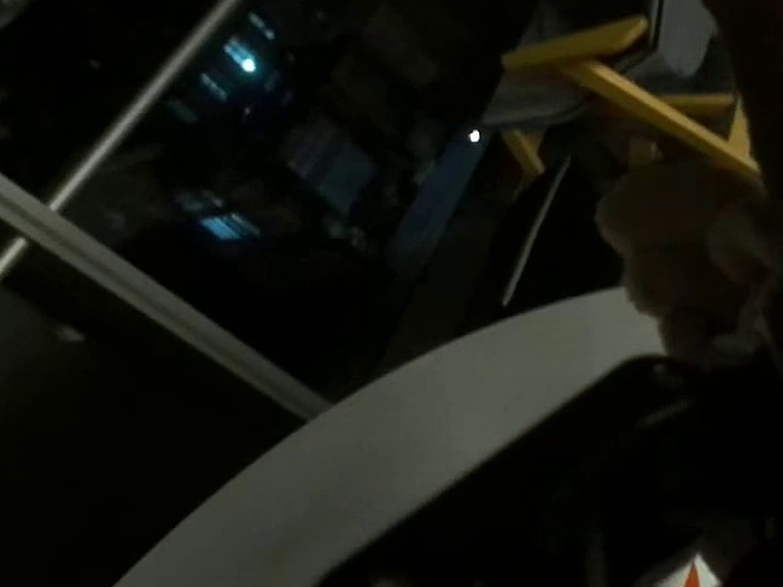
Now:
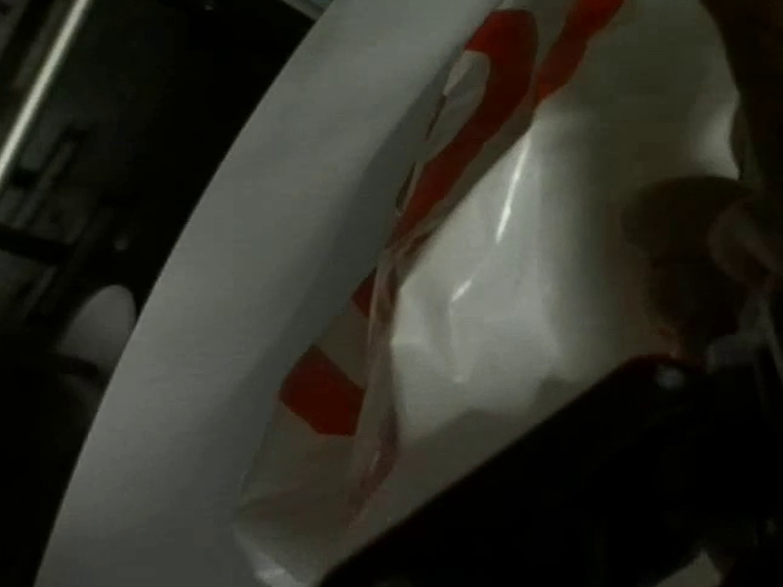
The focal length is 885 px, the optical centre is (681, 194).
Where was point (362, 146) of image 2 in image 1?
out of view
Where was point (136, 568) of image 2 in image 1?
out of view
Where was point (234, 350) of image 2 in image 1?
out of view
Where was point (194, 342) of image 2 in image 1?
out of view
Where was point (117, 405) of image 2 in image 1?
out of view
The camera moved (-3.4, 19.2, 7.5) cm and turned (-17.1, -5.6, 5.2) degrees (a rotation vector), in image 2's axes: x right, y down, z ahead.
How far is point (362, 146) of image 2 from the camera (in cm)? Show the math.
Match in image 1: out of view, so can't triangulate
Depth by eye ≈ 51.5 cm
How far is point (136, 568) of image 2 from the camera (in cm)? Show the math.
Match in image 1: out of view, so can't triangulate
Depth by eye ≈ 48.7 cm
